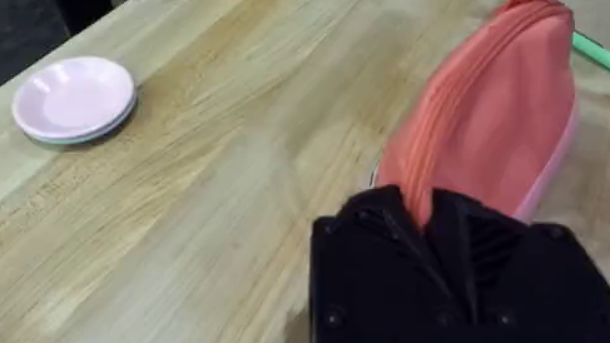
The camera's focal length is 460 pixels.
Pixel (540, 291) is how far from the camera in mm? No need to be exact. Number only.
123
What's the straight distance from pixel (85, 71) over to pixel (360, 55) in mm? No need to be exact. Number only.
212
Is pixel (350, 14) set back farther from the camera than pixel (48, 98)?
Yes
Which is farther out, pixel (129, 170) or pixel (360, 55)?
pixel (360, 55)
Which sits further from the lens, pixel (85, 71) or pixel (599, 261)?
pixel (85, 71)
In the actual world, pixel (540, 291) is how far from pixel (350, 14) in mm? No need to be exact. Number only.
334
